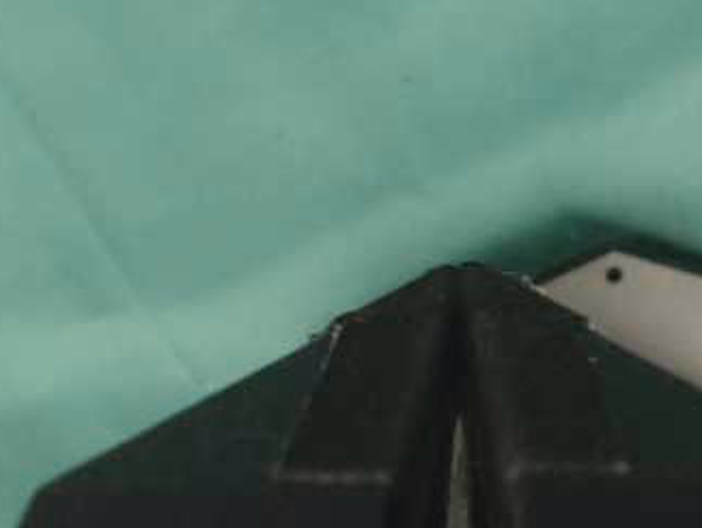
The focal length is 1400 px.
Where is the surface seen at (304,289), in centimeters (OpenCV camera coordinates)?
(-1.2, 0.7, 38.1)

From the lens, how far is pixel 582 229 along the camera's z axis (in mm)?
373

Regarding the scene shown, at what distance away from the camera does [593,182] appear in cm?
36.8

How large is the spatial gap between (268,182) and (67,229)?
54mm

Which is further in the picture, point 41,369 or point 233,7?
point 41,369

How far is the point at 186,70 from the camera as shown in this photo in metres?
0.357

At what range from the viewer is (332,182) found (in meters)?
0.369

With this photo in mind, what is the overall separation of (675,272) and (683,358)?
0.087 feet

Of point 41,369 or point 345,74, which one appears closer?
point 345,74

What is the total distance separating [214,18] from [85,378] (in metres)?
0.109

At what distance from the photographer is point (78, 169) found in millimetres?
368

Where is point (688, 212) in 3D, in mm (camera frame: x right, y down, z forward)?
(90, -14, 371)

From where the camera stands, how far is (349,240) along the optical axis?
37.5 cm

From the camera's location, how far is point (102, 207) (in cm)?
37.2

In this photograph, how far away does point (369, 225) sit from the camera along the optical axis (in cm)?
37.3

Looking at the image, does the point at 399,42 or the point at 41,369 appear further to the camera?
the point at 41,369

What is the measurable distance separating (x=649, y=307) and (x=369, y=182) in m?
0.082

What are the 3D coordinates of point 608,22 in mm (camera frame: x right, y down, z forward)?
(65, -61, 350)

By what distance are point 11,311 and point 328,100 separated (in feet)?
0.343

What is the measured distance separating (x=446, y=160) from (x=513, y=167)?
0.018 meters

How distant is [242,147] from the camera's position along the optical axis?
365 mm
